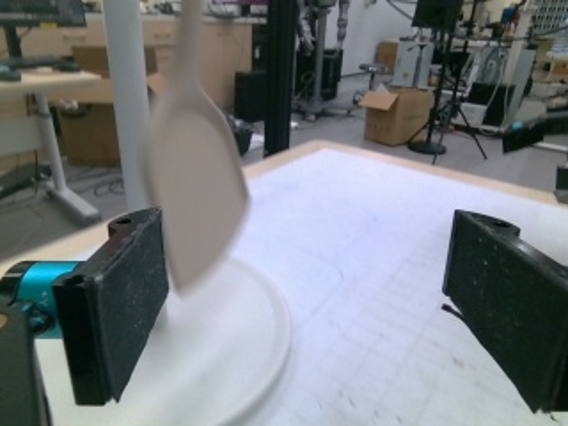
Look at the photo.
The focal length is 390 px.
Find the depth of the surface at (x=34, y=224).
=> approximately 166.7 centimetres
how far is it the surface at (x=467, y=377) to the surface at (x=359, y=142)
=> approximately 275.8 centimetres
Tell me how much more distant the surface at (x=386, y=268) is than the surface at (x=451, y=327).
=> approximately 7.0 centimetres
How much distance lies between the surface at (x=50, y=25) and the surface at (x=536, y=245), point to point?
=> approximately 188.5 centimetres
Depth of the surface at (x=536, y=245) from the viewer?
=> approximately 44.6 centimetres
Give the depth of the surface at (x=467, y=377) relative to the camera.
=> approximately 27.6 centimetres
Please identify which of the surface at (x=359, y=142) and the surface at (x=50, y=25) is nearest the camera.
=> the surface at (x=50, y=25)
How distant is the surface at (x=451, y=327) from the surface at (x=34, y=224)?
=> approximately 183.9 centimetres
